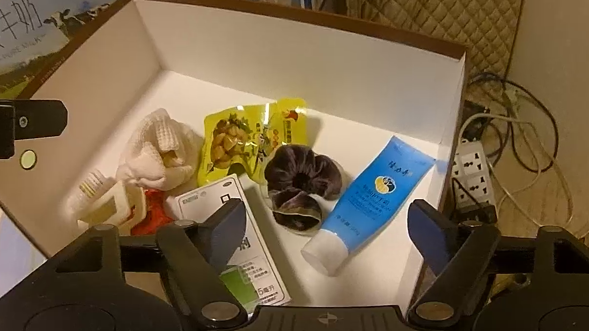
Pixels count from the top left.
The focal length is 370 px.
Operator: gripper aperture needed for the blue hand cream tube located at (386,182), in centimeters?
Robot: ~4.1 centimeters
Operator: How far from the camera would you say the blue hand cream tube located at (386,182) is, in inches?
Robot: ~11.9 inches
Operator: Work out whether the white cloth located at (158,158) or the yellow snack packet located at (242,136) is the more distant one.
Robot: the yellow snack packet
